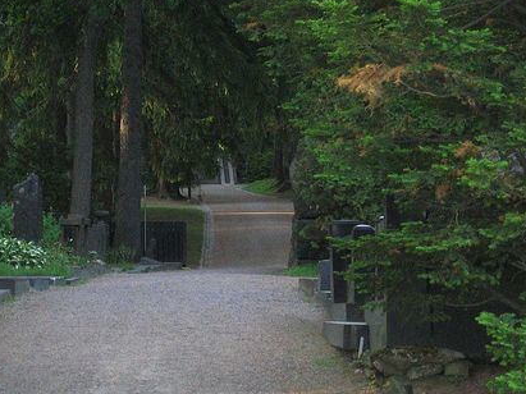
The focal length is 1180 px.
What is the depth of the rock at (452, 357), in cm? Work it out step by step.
Edge pixels: (441, 359), (464, 354)
Real span ≈ 18.8 cm
Apparent span = √((464 − 441)² + (359 − 354)²) = 24 px
Depth = focal length × real span ÷ apparent span = 1180 × 18.8 ÷ 24 = 924.3 cm
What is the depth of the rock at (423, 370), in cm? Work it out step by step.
Edge pixels: (405, 374), (444, 366)
Real span ≈ 31.0 cm
Apparent span = √((444 − 405)² + (374 − 366)²) = 40 px
Depth = focal length × real span ÷ apparent span = 1180 × 31.0 ÷ 40 = 914.5 cm
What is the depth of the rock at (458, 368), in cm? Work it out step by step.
Edge pixels: (443, 368), (470, 368)
Real span ≈ 20.8 cm
Apparent span = 470 − 443 = 27 px
Depth = focal length × real span ÷ apparent span = 1180 × 20.8 ÷ 27 = 909.0 cm
